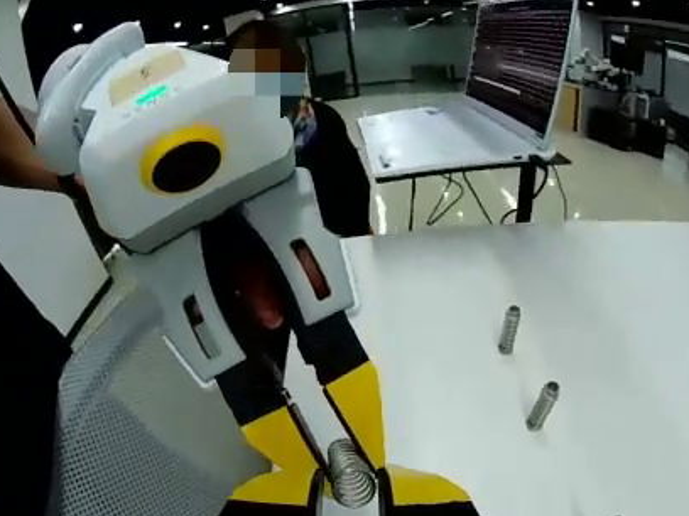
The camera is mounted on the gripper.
Question: Estimate how far from the lens the spot at (612, 327) is. Answer in cm. Answer in a sentence.
Answer: The depth of the spot at (612, 327) is 34 cm.

Question: Which one is more in the foreground, the spot at (141, 71) or the spot at (517, 363)? Answer in a sentence.
Answer: Checking the spot at (141, 71) against the spot at (517, 363), the one with less depth is the spot at (141, 71).

Question: Estimate depth: the spot at (537, 499). Answer in cm. Answer in a sentence.
Answer: The range from the camera to the spot at (537, 499) is 20 cm.

